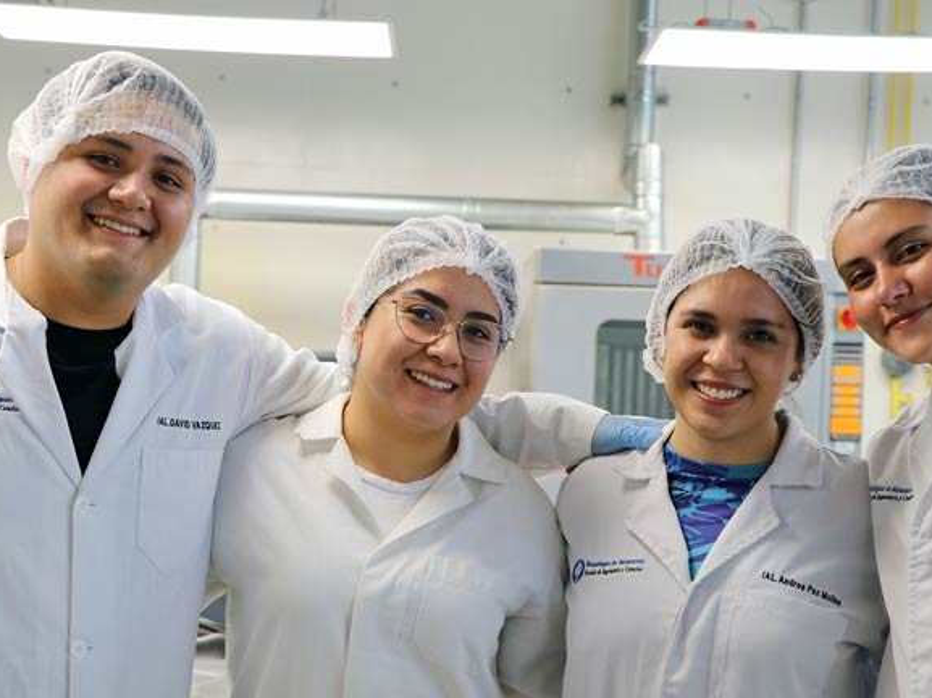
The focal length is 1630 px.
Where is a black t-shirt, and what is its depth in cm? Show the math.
Location: (84, 380)
Opposite edges: (84, 330), (86, 469)
Size in pixels = sqrt((86 - 84)^2 + (469 - 330)^2) = 139 px
True size: about 14.2 cm
Depth = focal length * true size / size in pixels = 1630 * 14.2 / 139 = 166.5 cm
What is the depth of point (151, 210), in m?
1.63
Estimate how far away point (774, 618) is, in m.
1.61
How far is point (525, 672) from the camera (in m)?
1.73
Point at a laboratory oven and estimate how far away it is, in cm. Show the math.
Location: (612, 341)
Opposite edges: (532, 312), (858, 386)
Size in pixels = sqrt((858 - 532)^2 + (386 - 312)^2) = 334 px
True size: about 52.7 cm
Depth = focal length * true size / size in pixels = 1630 * 52.7 / 334 = 257.2 cm
